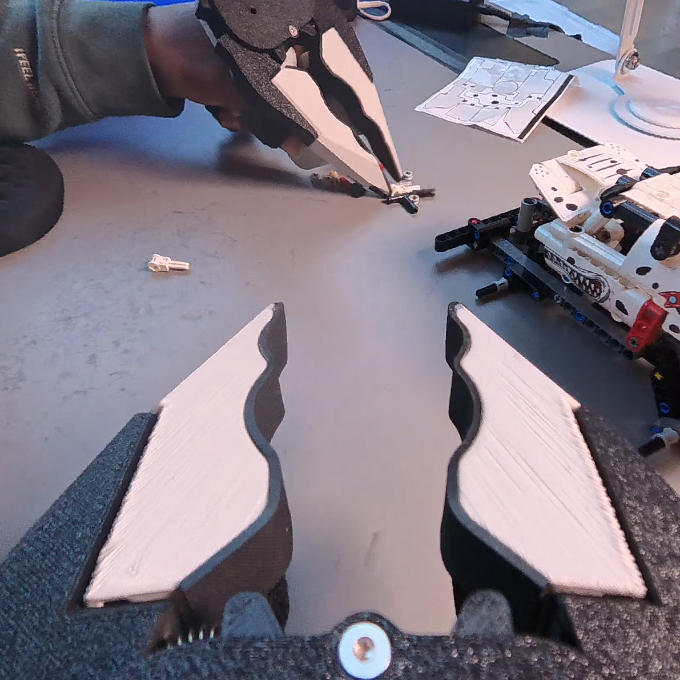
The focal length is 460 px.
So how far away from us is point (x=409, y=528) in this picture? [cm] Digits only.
18.4
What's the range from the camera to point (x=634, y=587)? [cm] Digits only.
5.8
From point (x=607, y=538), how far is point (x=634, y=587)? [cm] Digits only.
0.8
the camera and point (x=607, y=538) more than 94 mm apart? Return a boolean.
false
